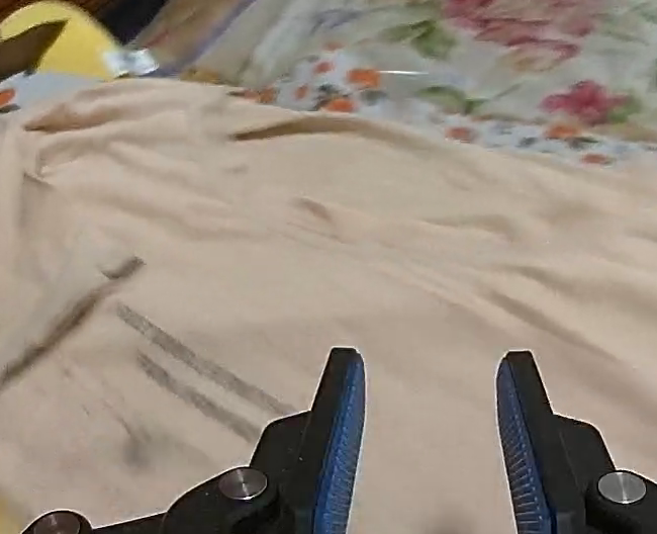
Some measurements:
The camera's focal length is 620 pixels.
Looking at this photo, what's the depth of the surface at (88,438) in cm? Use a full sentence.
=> In this image, the depth of the surface at (88,438) is roughly 20.6 centimetres.
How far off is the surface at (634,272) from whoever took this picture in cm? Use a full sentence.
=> The estimated depth of the surface at (634,272) from the camera is 20.2 centimetres.
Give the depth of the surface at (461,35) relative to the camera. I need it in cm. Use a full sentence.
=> The camera is separated from the surface at (461,35) by 87.4 centimetres.
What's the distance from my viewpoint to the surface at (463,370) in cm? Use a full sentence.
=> The surface at (463,370) has a depth from the camera of 19.5 centimetres.
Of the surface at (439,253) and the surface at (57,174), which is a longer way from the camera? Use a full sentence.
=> For the surface at (439,253) versus the surface at (57,174), the deeper object is the surface at (57,174).
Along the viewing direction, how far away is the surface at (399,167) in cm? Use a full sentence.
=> From where the picture was taken, the surface at (399,167) is about 26.7 centimetres away.
